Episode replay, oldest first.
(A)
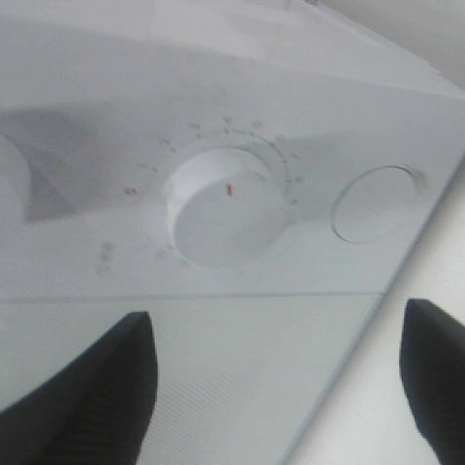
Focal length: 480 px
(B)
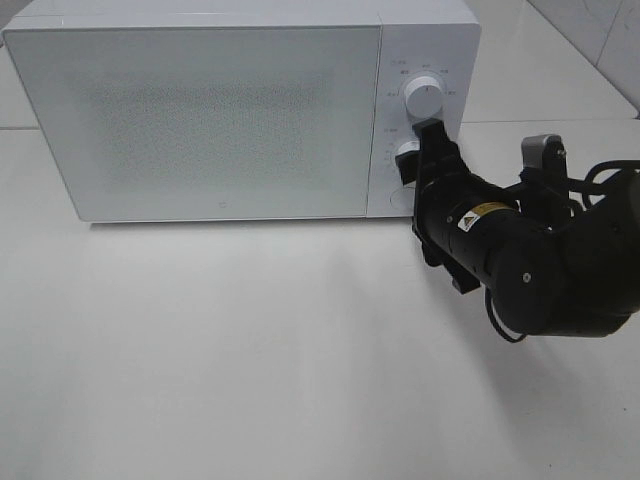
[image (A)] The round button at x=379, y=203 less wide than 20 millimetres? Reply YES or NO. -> NO
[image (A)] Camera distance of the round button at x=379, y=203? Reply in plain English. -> 185 millimetres from the camera.
